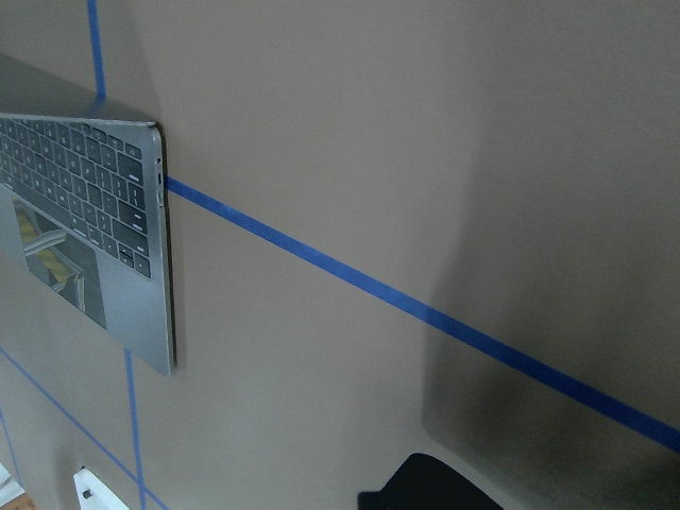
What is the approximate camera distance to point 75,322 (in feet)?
1.638

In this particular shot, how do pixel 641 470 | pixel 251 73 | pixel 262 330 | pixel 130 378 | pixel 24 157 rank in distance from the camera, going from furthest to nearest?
pixel 130 378, pixel 24 157, pixel 262 330, pixel 251 73, pixel 641 470

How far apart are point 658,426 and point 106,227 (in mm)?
368

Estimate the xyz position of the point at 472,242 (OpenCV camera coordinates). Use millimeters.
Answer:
(58, -5, 214)

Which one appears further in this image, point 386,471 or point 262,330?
point 262,330

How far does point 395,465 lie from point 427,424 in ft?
0.149

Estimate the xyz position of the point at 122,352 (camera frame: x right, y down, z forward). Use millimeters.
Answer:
(-204, 93, 459)

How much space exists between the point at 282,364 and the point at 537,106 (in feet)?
0.724

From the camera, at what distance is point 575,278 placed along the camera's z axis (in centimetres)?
19.3

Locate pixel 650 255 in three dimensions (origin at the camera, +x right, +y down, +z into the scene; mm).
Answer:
(111, 1, 175)

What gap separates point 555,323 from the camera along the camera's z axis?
204mm

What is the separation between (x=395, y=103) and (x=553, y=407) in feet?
0.496

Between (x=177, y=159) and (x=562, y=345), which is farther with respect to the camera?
(x=177, y=159)

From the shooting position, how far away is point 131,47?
0.988 feet

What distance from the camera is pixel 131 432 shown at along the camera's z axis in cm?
51.4

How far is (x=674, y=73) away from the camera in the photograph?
15.4 centimetres

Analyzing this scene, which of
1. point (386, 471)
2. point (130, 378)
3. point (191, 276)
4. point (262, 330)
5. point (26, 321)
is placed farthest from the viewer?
point (26, 321)

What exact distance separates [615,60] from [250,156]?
181 millimetres

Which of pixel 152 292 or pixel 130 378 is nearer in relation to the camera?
pixel 152 292

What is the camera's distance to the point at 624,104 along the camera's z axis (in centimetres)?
16.5

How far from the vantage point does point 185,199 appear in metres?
0.323

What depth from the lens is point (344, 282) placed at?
26.5 centimetres

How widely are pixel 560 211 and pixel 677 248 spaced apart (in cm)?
4.0
